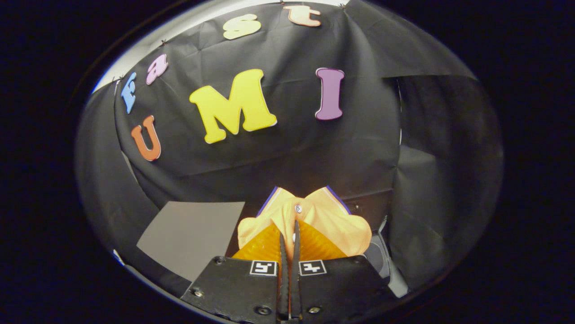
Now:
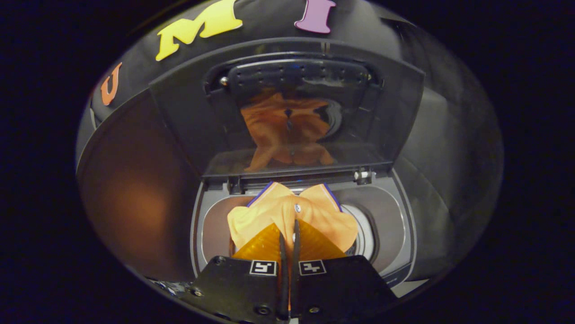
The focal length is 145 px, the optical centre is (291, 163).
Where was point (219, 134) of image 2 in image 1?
hidden
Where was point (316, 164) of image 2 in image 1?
hidden
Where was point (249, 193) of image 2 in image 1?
hidden
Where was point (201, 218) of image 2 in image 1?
hidden
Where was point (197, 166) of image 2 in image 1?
hidden
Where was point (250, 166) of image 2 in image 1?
hidden
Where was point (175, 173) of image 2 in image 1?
hidden
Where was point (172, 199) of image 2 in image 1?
hidden
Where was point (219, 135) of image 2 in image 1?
hidden
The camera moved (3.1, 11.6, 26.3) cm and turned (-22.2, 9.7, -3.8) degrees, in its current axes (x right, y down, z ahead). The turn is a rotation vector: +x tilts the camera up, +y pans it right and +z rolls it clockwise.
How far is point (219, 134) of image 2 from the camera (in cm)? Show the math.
Same point in image 1: hidden, so can't triangulate
Estimated depth: about 17.5 cm
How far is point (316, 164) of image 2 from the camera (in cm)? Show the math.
Same point in image 1: hidden, so can't triangulate
Estimated depth: about 21.7 cm
